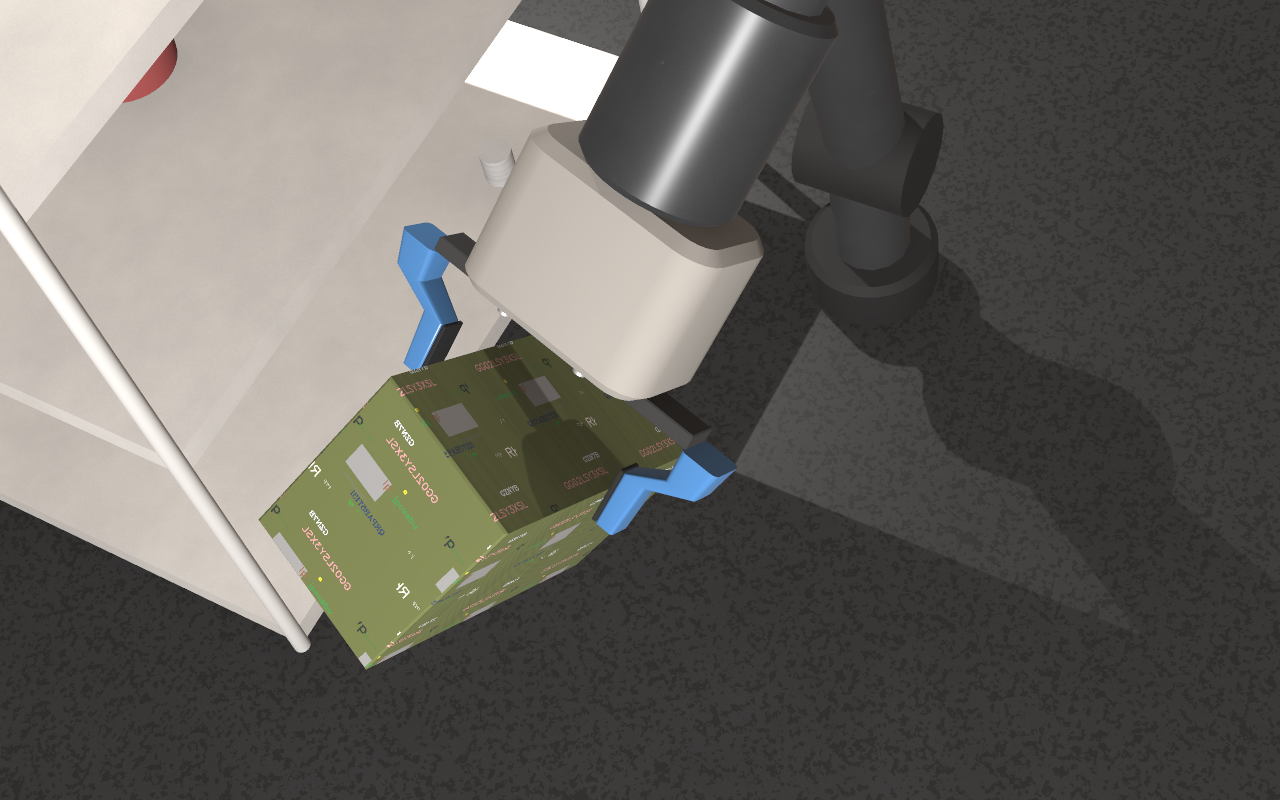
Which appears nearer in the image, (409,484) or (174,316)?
(409,484)

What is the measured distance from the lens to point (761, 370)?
101.5 cm

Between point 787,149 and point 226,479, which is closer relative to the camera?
point 226,479

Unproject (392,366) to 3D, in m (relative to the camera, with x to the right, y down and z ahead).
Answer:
(-0.134, -0.018, 1.029)

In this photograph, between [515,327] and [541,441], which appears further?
[515,327]

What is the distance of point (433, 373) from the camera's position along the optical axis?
617mm

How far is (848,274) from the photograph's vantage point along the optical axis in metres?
0.997

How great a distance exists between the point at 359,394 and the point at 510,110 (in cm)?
20.3

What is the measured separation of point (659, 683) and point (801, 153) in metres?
0.269

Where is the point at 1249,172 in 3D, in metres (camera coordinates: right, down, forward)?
(0.334, -0.125, 1.040)

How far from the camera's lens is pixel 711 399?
1.009m

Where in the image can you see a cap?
(496, 160)

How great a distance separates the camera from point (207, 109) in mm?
901

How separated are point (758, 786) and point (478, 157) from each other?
1.338 feet

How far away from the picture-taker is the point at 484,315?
1.038m

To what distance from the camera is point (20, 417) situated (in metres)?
1.043

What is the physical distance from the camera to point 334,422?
3.330 ft

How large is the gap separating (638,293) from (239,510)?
0.459 meters
